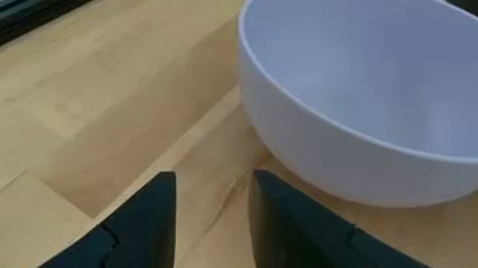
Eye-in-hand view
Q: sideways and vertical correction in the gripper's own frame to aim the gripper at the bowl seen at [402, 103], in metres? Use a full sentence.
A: It's 0.13 m to the right and 0.03 m down in the gripper's frame.
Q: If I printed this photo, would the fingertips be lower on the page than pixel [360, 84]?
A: Yes.
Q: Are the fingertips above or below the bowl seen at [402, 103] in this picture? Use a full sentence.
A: The fingertips appear below the bowl seen at [402, 103] in the picture.
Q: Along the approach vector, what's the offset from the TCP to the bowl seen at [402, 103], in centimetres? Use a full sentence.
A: Depth-wise, along the approach, the bowl seen at [402, 103] lies in front of the fingers by 16 cm.
